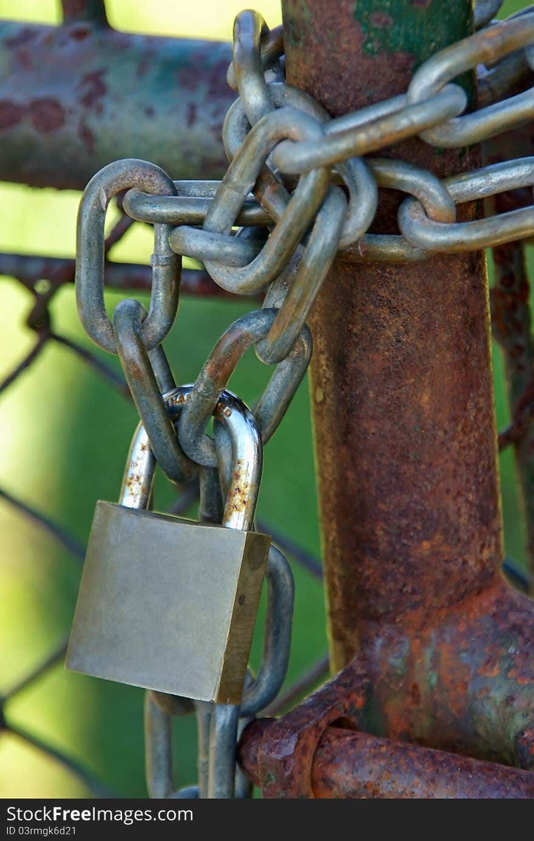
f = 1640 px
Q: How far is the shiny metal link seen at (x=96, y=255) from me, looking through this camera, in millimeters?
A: The shiny metal link seen at (x=96, y=255) sits 391 mm from the camera.
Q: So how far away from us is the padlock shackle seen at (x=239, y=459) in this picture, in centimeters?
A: The padlock shackle seen at (x=239, y=459) appears at a camera distance of 40.3 cm.
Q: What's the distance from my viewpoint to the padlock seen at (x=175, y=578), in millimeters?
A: Along the camera's viewing axis, the padlock seen at (x=175, y=578) is 411 mm out.
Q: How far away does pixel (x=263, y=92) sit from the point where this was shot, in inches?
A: Pixel (x=263, y=92) has a depth from the camera of 14.8 in.
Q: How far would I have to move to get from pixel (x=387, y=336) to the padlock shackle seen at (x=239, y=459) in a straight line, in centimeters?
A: distance from pixel (x=387, y=336) to the padlock shackle seen at (x=239, y=459) is roughly 4.8 cm
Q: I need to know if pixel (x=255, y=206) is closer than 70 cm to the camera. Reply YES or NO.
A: YES
